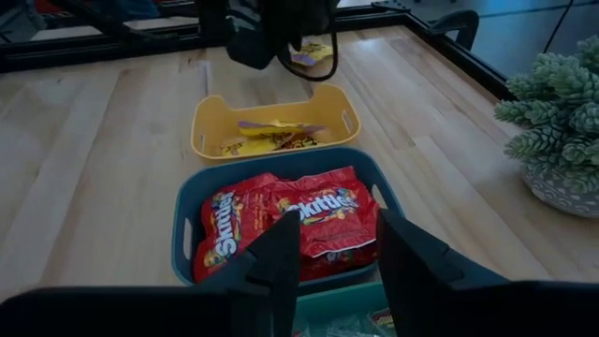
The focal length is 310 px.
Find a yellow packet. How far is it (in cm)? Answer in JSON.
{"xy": [250, 129], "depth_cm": 34.3}
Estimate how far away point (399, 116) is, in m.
0.387
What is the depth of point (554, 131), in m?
0.228
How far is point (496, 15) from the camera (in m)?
2.972
